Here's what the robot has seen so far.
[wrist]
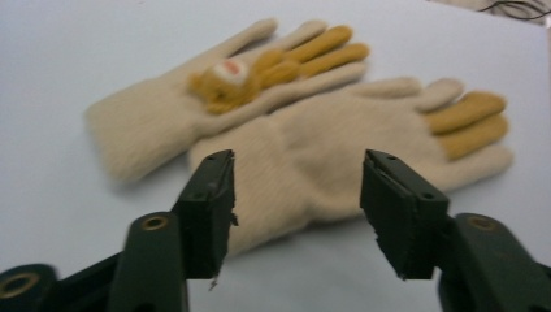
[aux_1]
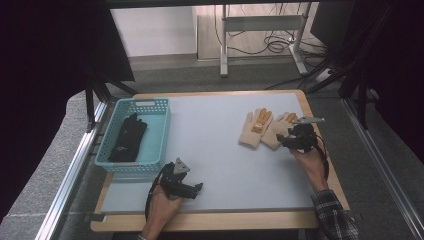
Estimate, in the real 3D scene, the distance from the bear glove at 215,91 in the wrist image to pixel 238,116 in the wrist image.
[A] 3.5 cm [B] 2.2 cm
[B] 2.2 cm
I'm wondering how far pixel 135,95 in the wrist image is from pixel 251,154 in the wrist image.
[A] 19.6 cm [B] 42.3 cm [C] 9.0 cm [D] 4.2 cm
[C] 9.0 cm
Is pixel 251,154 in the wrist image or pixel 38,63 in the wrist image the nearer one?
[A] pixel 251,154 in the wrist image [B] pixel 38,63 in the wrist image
[A] pixel 251,154 in the wrist image
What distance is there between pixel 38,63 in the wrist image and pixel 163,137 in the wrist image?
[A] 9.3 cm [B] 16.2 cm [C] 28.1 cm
[B] 16.2 cm
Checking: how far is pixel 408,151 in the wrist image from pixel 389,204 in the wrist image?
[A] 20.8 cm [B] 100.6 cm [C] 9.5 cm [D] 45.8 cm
[C] 9.5 cm
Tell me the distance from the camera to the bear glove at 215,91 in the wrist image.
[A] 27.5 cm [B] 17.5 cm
[B] 17.5 cm
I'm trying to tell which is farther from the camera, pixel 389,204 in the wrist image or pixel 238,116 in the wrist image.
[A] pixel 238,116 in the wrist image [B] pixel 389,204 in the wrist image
[A] pixel 238,116 in the wrist image
